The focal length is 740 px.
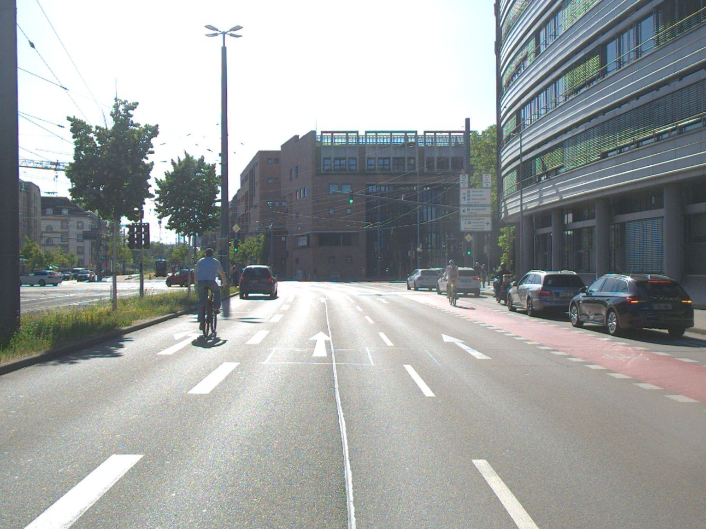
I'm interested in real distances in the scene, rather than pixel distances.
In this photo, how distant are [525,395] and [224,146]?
35.1 metres

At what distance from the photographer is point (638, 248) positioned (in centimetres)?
3073

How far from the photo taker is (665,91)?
2652cm

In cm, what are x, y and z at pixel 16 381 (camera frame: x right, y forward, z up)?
(-439, 979, -146)

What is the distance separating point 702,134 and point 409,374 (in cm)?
1817

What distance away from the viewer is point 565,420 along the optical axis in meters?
7.66

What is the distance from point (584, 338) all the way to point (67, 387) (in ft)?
38.4

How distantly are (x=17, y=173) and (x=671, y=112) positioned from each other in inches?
868

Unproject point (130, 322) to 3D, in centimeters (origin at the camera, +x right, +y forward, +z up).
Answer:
(-517, 1741, -129)

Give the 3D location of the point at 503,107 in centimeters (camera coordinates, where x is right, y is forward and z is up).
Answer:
(986, 4834, 975)

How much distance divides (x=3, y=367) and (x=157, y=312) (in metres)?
11.1

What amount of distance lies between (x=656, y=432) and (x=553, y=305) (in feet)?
56.9

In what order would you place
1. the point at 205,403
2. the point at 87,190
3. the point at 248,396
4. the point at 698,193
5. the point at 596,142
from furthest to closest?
the point at 596,142
the point at 698,193
the point at 87,190
the point at 248,396
the point at 205,403

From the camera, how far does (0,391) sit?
904 cm

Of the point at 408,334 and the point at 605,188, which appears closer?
the point at 408,334

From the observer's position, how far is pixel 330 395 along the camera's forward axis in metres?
9.08

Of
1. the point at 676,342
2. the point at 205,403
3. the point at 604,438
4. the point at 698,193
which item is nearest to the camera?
the point at 604,438

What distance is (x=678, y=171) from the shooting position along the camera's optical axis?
2590 cm

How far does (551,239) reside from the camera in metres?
42.6

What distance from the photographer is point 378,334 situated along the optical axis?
17.2m

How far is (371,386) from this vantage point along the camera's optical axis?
9.78m

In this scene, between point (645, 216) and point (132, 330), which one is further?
point (645, 216)

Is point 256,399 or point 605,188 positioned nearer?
point 256,399
